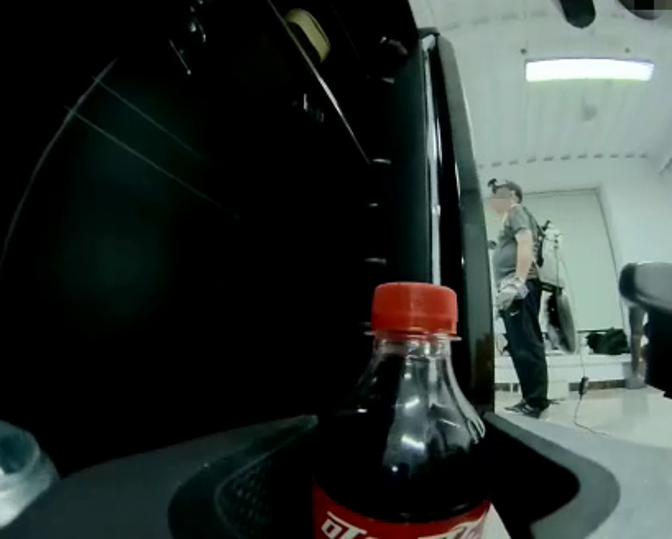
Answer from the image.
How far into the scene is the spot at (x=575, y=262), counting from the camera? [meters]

2.169 meters

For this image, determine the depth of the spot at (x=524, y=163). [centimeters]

265.4 centimeters

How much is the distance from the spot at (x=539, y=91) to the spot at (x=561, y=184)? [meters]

1.377 meters

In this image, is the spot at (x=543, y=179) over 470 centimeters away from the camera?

No

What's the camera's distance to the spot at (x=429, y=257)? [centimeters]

23.9 centimeters

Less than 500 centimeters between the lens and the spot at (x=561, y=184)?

Yes

